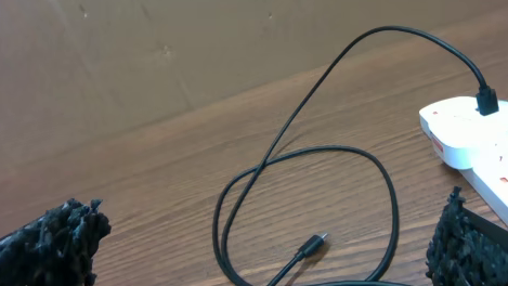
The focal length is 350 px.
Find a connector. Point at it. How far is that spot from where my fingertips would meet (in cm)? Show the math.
Where the fingertips would meet: at (268, 220), depth ≈ 9.5 cm
Connector: at (486, 99), depth ≈ 28.7 cm
Ahead = object depth − fingertip depth = 28.7 − 9.5 = 19.2 cm
Right of the fingertips ≈ 18.0 cm
Down from the fingertips ≈ -2.8 cm
Straight-line distance = √(ahead² + right² + down²) = √(19.2² + 18.0² + (-2.8)²) = 26.5 cm
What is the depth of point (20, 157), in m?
0.70
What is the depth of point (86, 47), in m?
0.61
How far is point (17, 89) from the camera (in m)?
0.64
